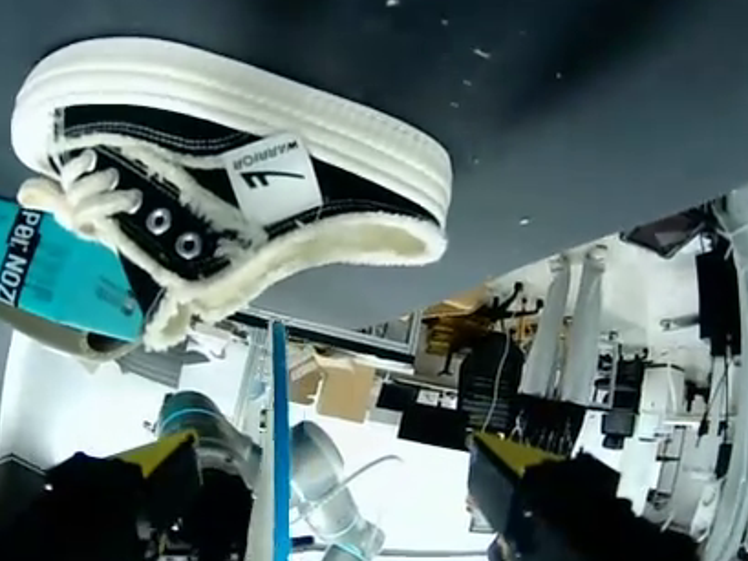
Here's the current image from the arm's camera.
The small printed tag has a width of 1.3 inches.
